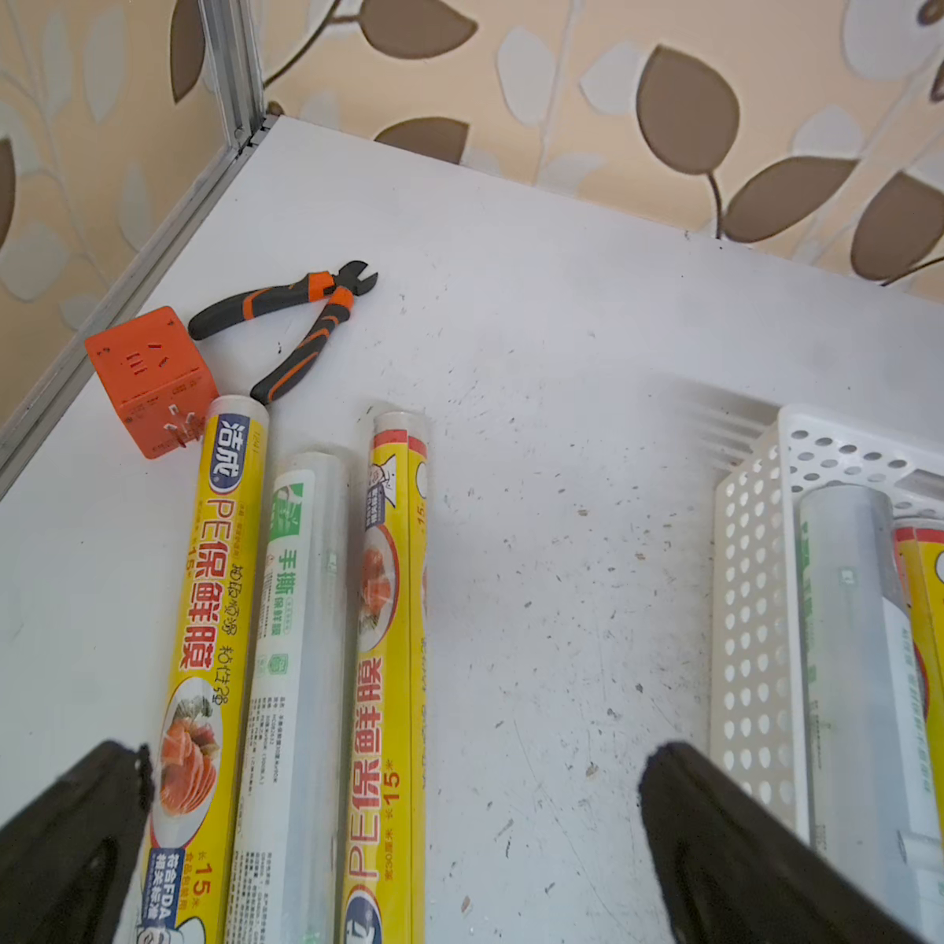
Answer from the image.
does the orange cube at pixel x=151, y=385 fall within 58 centimeters of gripper tips
[a] No [b] Yes
Answer:
b
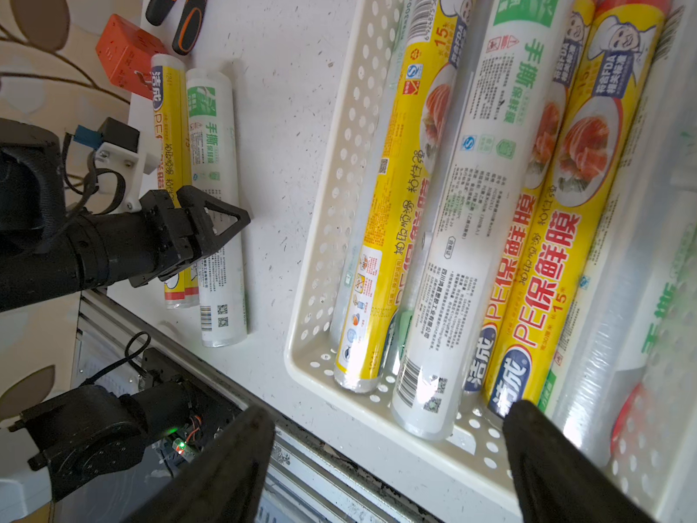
does the white basket at pixel x=320, y=253 fall within 40 centimeters of gripper tips
[a] No [b] Yes
Answer:
b
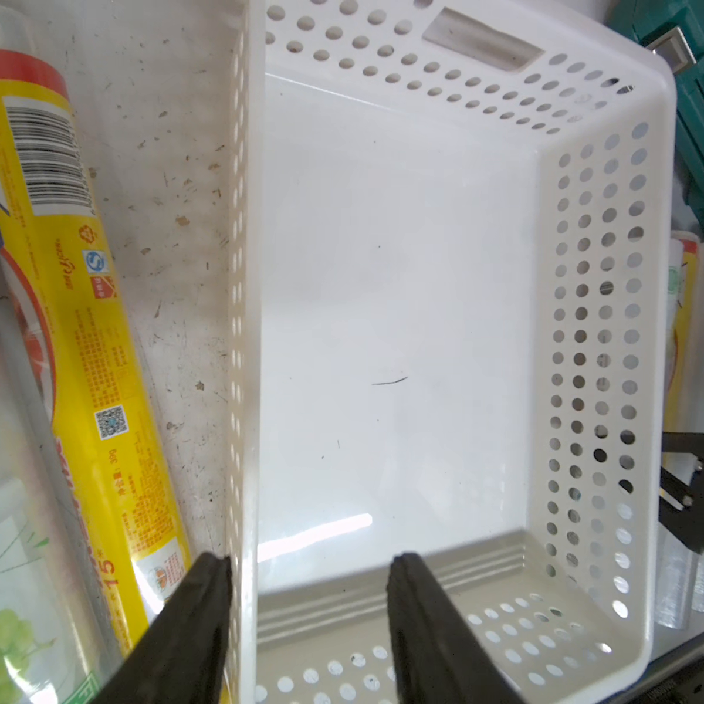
does the yellow roll at pixel x=67, y=304 fall within 9 centimeters of gripper tips
[a] Yes [b] No
Answer:
b
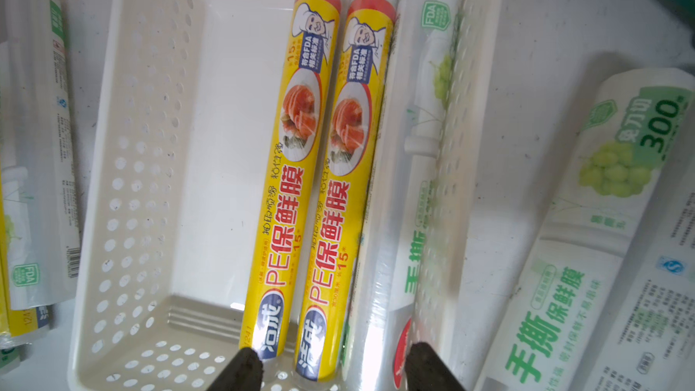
does the basket at pixel x=131, y=228 fall within 40 centimeters of gripper tips
[a] No [b] Yes
Answer:
b
